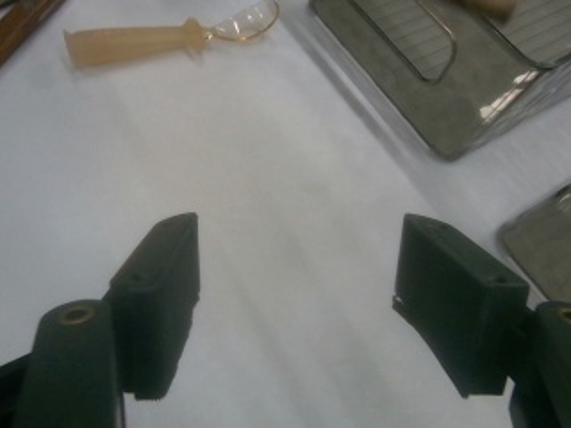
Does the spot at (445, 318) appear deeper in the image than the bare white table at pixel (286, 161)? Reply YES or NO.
NO

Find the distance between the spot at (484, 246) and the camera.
Estimated at 0.213 meters.

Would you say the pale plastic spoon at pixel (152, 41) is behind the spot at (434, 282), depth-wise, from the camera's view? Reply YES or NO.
YES

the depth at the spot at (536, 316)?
0.068 meters, roughly.

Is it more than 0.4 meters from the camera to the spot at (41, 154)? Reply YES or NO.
NO

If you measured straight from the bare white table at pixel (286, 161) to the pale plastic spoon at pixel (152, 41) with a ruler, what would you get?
Straight line: 0.109 meters.

